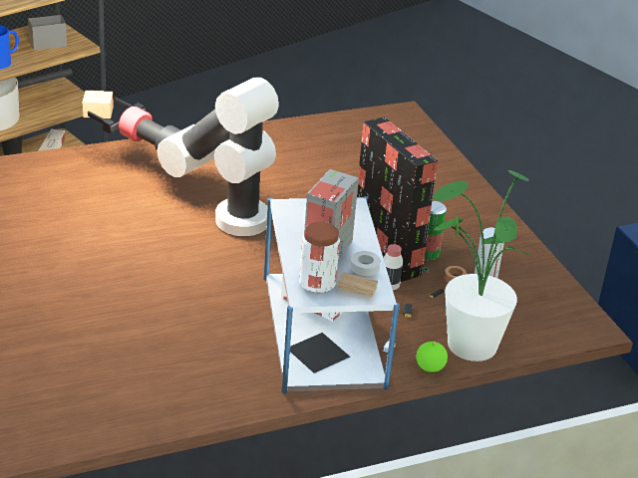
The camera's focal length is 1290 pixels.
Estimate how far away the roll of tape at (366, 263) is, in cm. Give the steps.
Actual size ≈ 5.7 cm
Opposite edges: (351, 263), (380, 263)
Size in pixels = 380 - 351 = 29 px
Distance from the camera = focal length · actual size / size in pixels = 1290 · 5.7 / 29 = 253.6 cm
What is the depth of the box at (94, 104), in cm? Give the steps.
Actual size ≈ 7.1 cm
Opposite edges: (83, 104), (112, 104)
Size in pixels = 112 - 83 = 29 px
Distance from the camera = focal length · actual size / size in pixels = 1290 · 7.1 / 29 = 315.8 cm
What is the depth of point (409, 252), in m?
2.84
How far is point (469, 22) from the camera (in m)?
6.26
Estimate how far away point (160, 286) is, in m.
2.81
